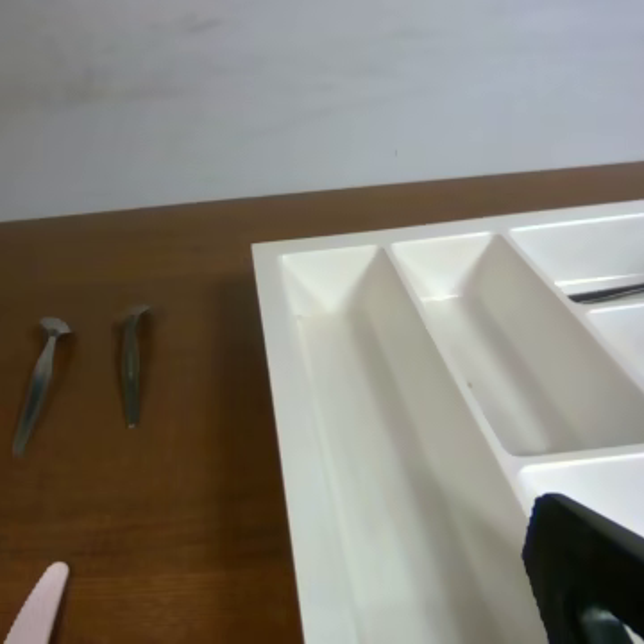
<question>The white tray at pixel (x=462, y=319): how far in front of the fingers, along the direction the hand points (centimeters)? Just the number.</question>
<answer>30.1</answer>
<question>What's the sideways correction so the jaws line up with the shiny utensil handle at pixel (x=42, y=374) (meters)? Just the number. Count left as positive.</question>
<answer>0.145</answer>
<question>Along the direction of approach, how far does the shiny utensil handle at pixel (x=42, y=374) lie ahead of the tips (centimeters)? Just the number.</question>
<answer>26.6</answer>
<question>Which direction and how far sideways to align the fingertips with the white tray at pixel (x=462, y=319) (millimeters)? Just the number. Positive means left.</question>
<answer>-146</answer>
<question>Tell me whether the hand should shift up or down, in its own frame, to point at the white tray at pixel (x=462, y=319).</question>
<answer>down</answer>
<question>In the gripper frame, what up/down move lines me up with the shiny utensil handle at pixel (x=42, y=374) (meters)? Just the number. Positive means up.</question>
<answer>-0.132</answer>
